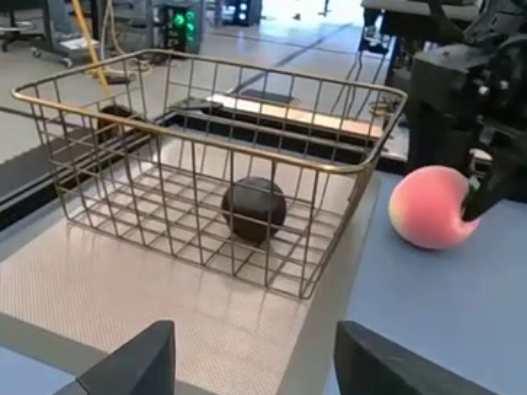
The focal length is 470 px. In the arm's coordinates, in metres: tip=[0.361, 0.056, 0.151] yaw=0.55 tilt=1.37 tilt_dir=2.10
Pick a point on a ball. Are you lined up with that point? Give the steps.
Ball: at (430, 192)
Spot straight below the gripper: below the image
Error right in the image ≈ 0.192 m
Error up in the image ≈ 0.304 m
Image right, in the arm's axes = (cos(yaw), sin(yaw)) = (cos(0.55), sin(0.55)) = (0.853, 0.523)
Image up, in the arm's axes = (-sin(yaw), cos(yaw)) = (-0.523, 0.853)
Move = error right × image right + error up × image up = 0.192 × (0.853, 0.523) + 0.304 × (-0.523, 0.853) = (0.005, 0.360) m
Target = tip + move = (0.361, 0.056) + (0.005, 0.360) = (0.366, 0.416) m
Length of the move = √(0.005² + 0.360²) = 0.360 m
Lined up (within 0.02 m)? 0.360 ≥ 0.02, so no
